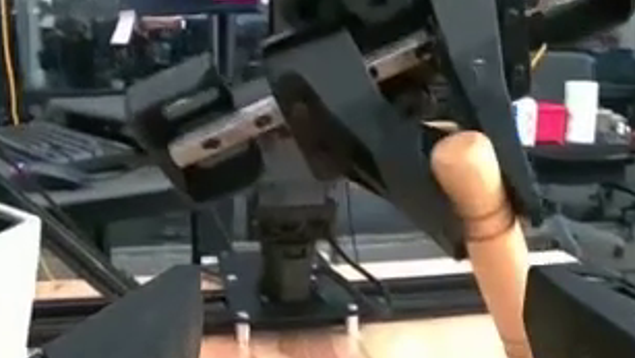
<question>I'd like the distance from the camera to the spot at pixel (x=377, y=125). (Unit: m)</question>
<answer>0.202</answer>
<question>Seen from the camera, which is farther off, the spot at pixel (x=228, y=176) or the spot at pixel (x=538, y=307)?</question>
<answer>spot at pixel (x=228, y=176)</answer>
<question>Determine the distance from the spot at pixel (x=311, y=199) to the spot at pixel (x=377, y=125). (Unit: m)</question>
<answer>0.436</answer>
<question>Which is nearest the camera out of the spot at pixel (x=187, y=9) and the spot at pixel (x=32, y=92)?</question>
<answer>spot at pixel (x=187, y=9)</answer>
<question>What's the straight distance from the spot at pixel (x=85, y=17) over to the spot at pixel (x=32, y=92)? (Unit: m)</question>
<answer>0.427</answer>
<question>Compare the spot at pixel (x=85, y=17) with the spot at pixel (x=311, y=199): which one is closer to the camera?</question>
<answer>spot at pixel (x=311, y=199)</answer>
